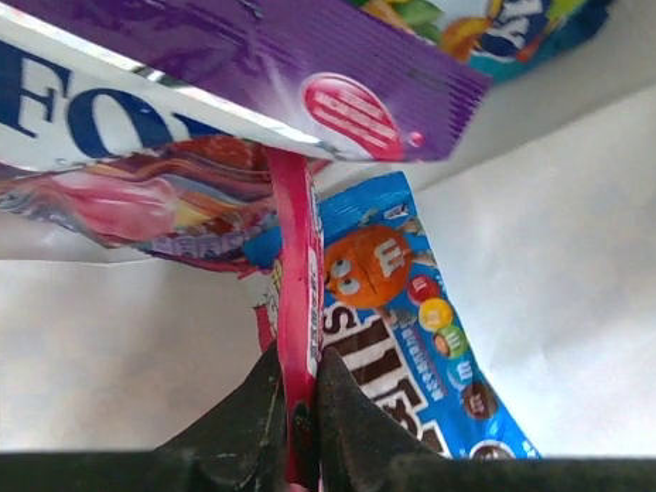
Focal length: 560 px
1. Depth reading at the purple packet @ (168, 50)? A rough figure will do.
I'd estimate 107 mm.
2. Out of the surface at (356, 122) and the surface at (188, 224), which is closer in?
the surface at (356, 122)
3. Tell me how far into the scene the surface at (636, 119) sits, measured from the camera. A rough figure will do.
It's 188 mm away.
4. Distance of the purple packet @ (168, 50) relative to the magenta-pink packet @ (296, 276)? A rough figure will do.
That's roughly 52 mm.
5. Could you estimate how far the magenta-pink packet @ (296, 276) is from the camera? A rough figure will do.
About 124 mm from the camera.
